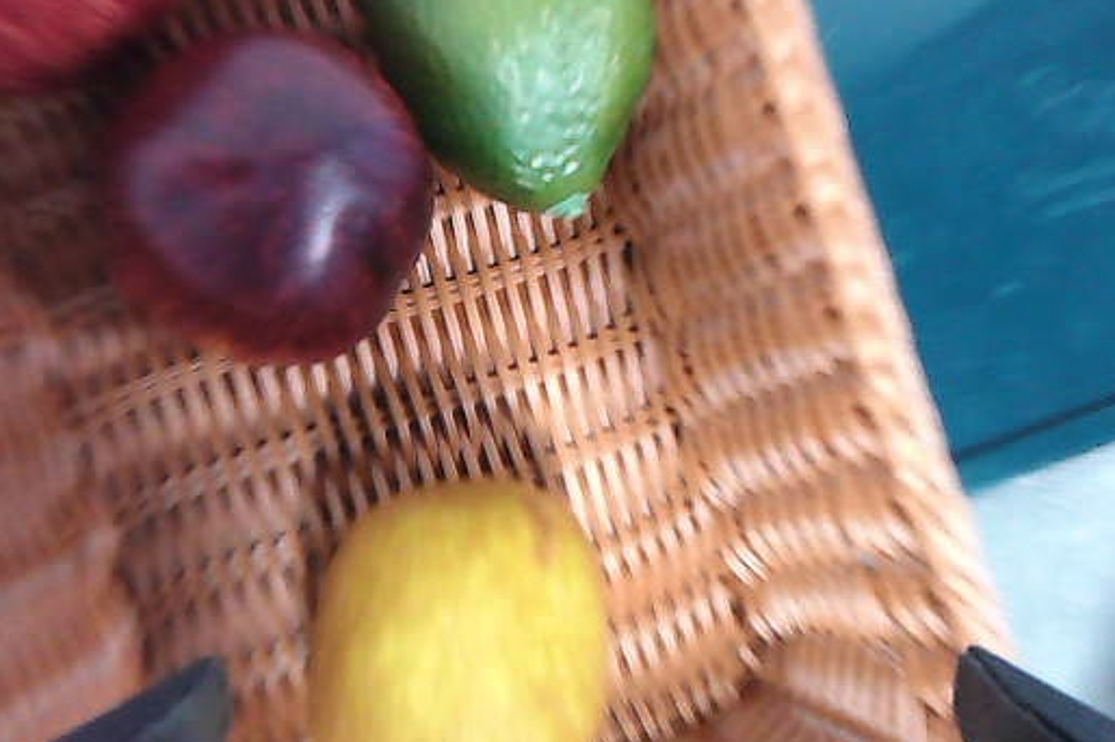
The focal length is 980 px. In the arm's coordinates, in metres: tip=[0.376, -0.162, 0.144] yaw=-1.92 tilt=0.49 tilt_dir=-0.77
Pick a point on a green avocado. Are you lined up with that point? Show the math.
Green avocado: pixel (512, 44)
Going straight down, the gripper lands at: (534, 634)
Error right in the image ≈ -0.005 m
Error up in the image ≈ 0.109 m
Image right, in the arm's axes = (cos(yaw), sin(yaw)) = (cos(-1.92), sin(-1.92)) = (-0.342, -0.940)
Image up, in the arm's axes = (-sin(yaw), cos(yaw)) = (0.940, -0.342)
Move = error right · image right + error up · image up = -0.005 · (-0.342, -0.940) + 0.109 · (0.940, -0.342) = (0.104, -0.033) m
Goal = tip + move = (0.376, -0.162) + (0.104, -0.033) = (0.480, -0.195) m
Length of the move = √(0.104² + (-0.033)²) = 0.109 m
Lined up (within 0.02 m)? 0.109 ≥ 0.02, so no
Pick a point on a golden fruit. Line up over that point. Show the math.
Golden fruit: pixel (457, 660)
Going straight down, the gripper lands at: (534, 634)
Error right in the image ≈ -0.014 m
Error up in the image ≈ -0.004 m
Image right, in the arm's axes = (cos(yaw), sin(yaw)) = (cos(-1.92), sin(-1.92)) = (-0.342, -0.940)
Image up, in the arm's axes = (-sin(yaw), cos(yaw)) = (0.940, -0.342)
Move = error right · image right + error up · image up = -0.014 · (-0.342, -0.940) + (-0.004) · (0.940, -0.342) = (0.001, 0.015) m
Goal = tip + move = (0.376, -0.162) + (0.001, 0.015) = (0.377, -0.147) m
Length of the move = √(0.001² + 0.015²) = 0.015 m
Lined up to begin with (within 0.02 m)? 0.015 < 0.02, so yes
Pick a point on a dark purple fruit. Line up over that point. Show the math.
Dark purple fruit: pixel (273, 189)
Going straight down, the gripper lands at: (534, 634)
Error right in the image ≈ -0.046 m
Error up in the image ≈ 0.076 m
Image right, in the arm's axes = (cos(yaw), sin(yaw)) = (cos(-1.92), sin(-1.92)) = (-0.342, -0.940)
Image up, in the arm's axes = (-sin(yaw), cos(yaw)) = (0.940, -0.342)
Move = error right · image right + error up · image up = -0.046 · (-0.342, -0.940) + 0.076 · (0.940, -0.342) = (0.087, 0.017) m
Goal = tip + move = (0.376, -0.162) + (0.087, 0.017) = (0.463, -0.145) m
Length of the move = √(0.087² + 0.017²) = 0.089 m
Lined up to begin with (within 0.02 m)? 0.089 ≥ 0.02, so no
